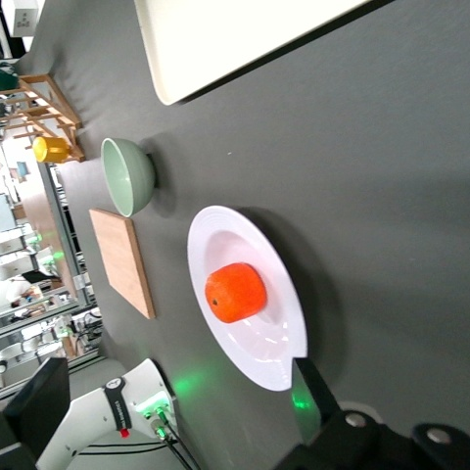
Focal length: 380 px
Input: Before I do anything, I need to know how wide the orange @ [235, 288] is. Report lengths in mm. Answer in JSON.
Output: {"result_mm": 64}
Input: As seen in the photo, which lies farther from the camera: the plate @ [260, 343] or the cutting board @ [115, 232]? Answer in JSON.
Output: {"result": "cutting board"}
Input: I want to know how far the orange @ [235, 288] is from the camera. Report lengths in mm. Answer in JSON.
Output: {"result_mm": 415}
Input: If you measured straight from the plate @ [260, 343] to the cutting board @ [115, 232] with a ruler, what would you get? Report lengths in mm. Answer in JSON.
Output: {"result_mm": 553}
